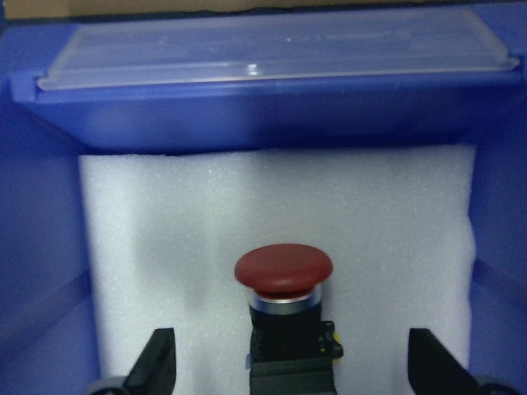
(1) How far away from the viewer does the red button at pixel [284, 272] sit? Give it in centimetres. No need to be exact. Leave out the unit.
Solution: 14
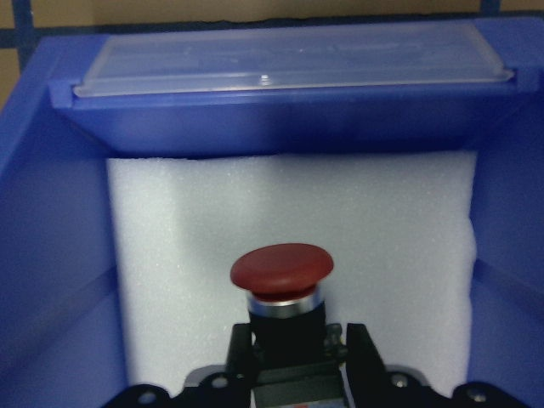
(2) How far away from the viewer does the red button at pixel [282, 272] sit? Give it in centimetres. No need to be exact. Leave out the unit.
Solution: 15
